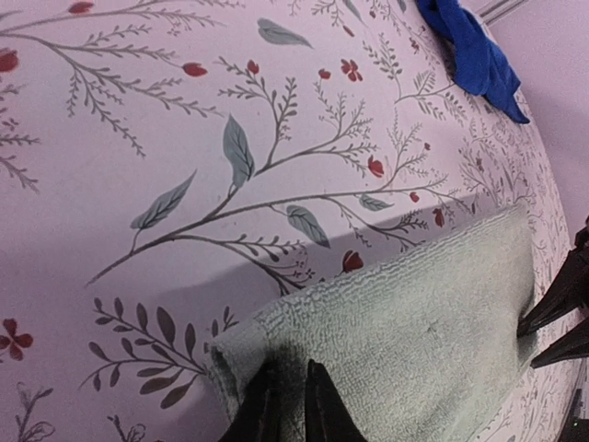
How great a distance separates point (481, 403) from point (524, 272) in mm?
129

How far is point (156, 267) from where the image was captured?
0.091m

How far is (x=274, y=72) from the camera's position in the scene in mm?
135

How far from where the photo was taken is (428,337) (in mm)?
139

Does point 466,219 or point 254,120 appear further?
point 466,219

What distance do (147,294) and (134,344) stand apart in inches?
0.65

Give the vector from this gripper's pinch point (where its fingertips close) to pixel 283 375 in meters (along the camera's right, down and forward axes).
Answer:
(-0.003, 0.002, 0.004)

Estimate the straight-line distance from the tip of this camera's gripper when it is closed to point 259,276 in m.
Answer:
0.036

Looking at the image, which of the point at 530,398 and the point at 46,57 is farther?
the point at 530,398

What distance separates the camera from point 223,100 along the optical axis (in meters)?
0.117

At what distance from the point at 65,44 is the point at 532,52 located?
0.706 meters

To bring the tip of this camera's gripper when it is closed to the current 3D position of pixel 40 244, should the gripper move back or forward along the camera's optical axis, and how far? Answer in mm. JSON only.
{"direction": "back", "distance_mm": 21}

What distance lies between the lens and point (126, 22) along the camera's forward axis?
102 mm

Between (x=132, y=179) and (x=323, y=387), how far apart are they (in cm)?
8.5

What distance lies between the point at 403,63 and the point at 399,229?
130mm

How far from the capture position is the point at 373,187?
149 millimetres

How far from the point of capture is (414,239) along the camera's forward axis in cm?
15.6

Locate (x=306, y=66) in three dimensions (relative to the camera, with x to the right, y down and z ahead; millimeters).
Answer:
(8, -76, 147)

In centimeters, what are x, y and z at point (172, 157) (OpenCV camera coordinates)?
(-4.1, -2.0, 10.2)

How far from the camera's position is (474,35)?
0.699 ft

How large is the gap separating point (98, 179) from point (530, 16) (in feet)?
2.408

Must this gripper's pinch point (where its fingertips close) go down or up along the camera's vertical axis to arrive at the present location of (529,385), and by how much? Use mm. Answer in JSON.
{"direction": "down", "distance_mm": 114}

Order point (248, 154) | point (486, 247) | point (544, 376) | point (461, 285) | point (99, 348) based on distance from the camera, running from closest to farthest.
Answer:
point (99, 348) → point (248, 154) → point (461, 285) → point (486, 247) → point (544, 376)

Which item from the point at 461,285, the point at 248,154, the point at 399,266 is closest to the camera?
the point at 248,154

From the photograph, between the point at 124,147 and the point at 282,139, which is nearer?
the point at 124,147

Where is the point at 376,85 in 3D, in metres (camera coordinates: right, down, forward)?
(0.051, -0.079, 0.174)

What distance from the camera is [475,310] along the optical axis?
0.168m
